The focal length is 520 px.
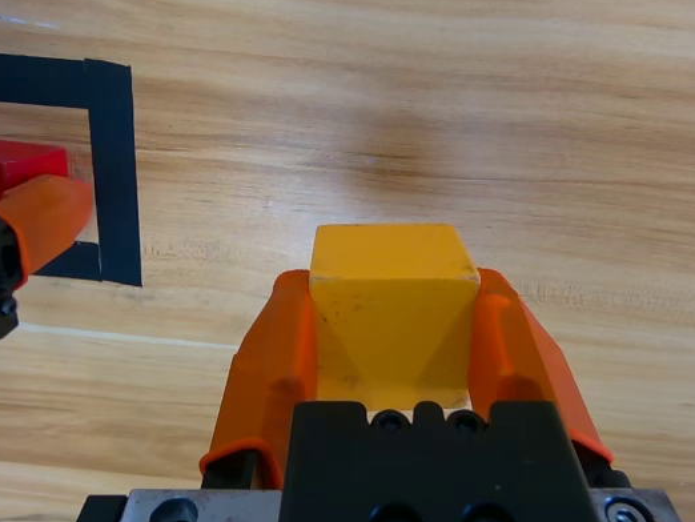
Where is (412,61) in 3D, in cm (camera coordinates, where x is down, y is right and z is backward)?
(-8.2, 2.7, -21.3)

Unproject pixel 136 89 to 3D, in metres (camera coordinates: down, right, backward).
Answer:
(-0.073, -0.090, -0.225)

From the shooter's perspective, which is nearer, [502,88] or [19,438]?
[502,88]

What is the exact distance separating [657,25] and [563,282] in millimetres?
115

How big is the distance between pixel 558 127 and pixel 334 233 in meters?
0.127

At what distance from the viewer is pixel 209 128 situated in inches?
9.02

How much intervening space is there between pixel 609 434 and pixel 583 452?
0.220 metres

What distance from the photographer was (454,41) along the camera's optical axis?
0.210 meters

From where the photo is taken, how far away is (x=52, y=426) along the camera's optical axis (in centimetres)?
29.4

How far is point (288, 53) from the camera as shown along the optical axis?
216 millimetres

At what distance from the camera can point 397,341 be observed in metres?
0.133

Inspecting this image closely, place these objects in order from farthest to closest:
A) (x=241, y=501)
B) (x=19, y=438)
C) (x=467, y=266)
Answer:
1. (x=19, y=438)
2. (x=467, y=266)
3. (x=241, y=501)

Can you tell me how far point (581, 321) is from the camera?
250 mm

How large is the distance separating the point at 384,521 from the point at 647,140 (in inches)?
8.40

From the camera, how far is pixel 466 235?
0.239 meters

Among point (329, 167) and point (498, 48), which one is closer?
point (498, 48)

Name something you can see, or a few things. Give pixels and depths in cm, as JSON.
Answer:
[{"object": "yellow cube", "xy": [394, 308], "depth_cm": 12.9}]

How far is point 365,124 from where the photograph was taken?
0.224 metres
